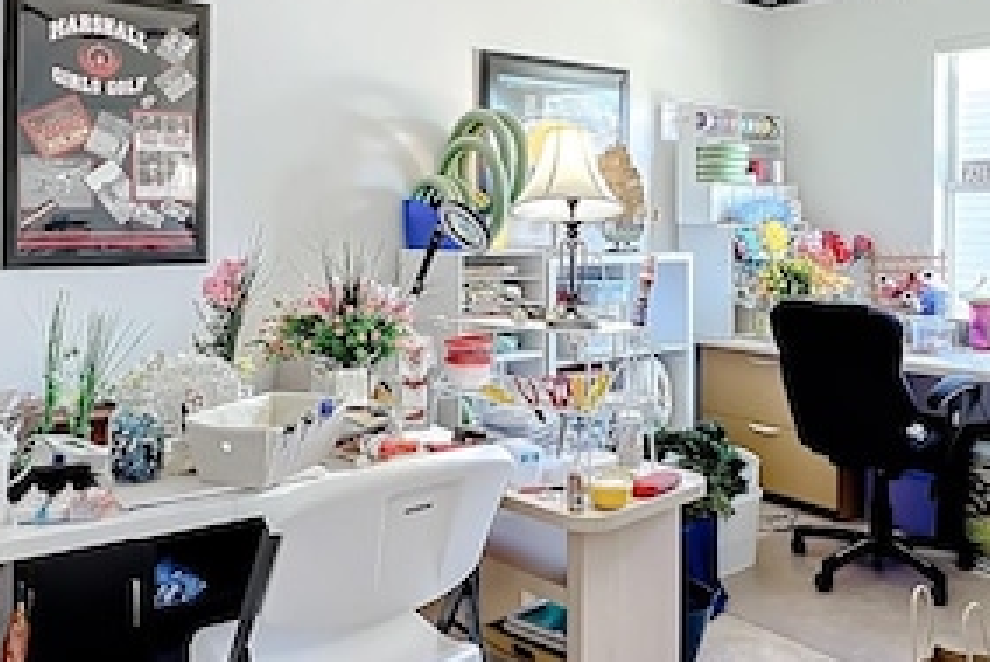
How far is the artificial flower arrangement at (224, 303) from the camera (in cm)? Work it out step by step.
Endpoints: (249, 247), (217, 359)
Physical size ≈ 33.4 cm
Size in the image = √((249 - 217)² + (359 - 247)²) = 116 px
Focal length ≈ 950 px
Distance = focal length · physical size / size in the image = 950 · 33.4 / 116 = 273.5 cm
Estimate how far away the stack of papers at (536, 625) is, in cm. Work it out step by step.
Endpoints: (498, 625), (567, 625)
Physical size ≈ 17.1 cm
Size in the image = 567 - 498 = 69 px
Distance = focal length · physical size / size in the image = 950 · 17.1 / 69 = 235.4 cm
